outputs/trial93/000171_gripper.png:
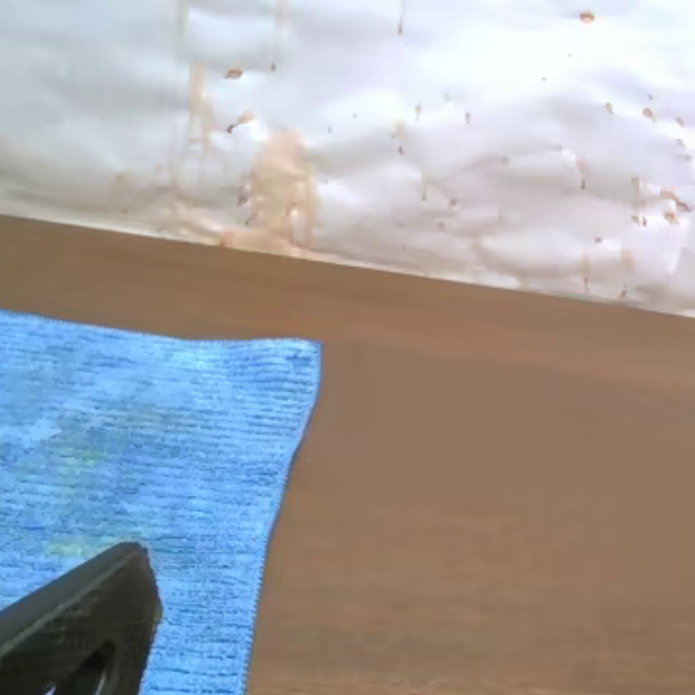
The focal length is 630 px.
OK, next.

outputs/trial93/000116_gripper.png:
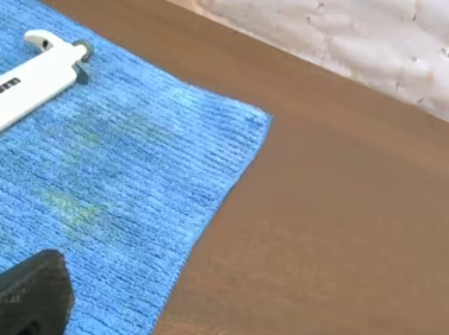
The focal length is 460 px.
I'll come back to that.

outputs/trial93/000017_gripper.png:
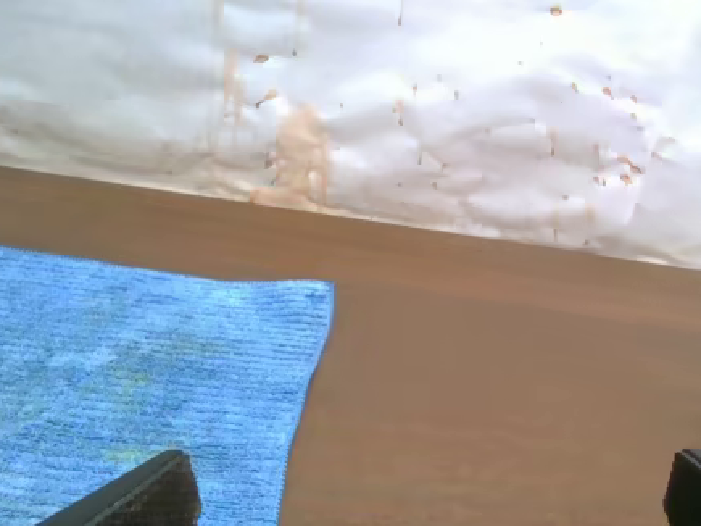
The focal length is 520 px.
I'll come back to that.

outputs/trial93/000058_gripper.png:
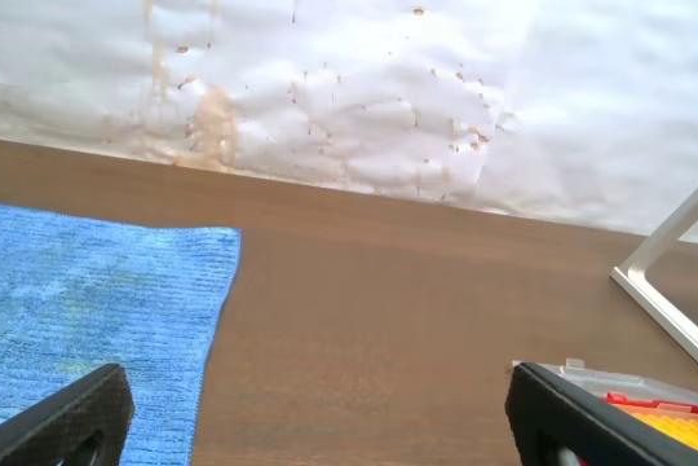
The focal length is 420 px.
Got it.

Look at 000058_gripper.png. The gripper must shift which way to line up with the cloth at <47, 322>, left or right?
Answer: Left
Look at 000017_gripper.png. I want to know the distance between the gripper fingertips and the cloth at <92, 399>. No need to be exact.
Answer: 30 centimetres
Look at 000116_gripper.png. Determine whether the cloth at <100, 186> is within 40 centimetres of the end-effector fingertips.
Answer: Yes
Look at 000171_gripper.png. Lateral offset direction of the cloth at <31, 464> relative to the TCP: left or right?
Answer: Left
